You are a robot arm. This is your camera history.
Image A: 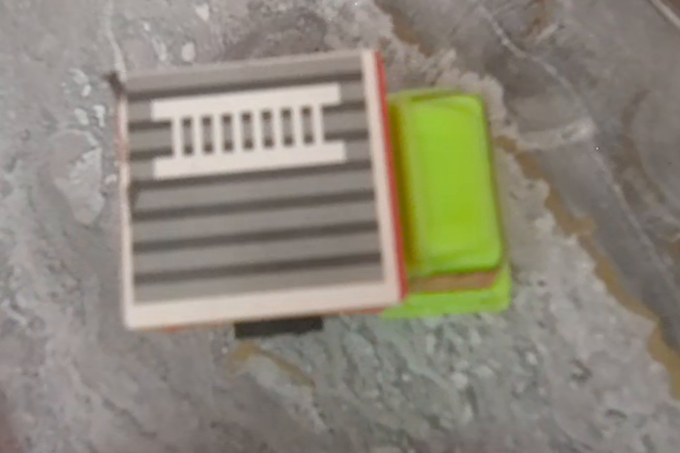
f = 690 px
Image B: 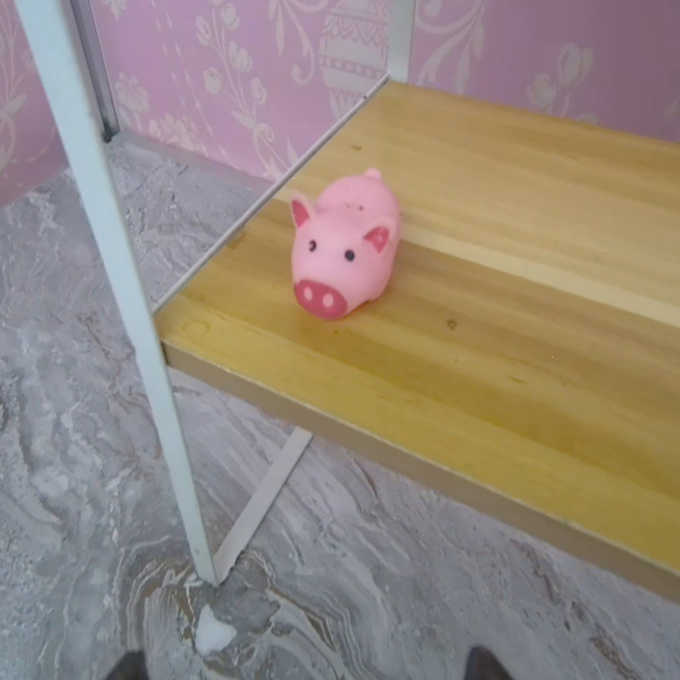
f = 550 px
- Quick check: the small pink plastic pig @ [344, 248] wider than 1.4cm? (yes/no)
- yes
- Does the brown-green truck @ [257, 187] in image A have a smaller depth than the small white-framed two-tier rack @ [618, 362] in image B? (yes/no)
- yes
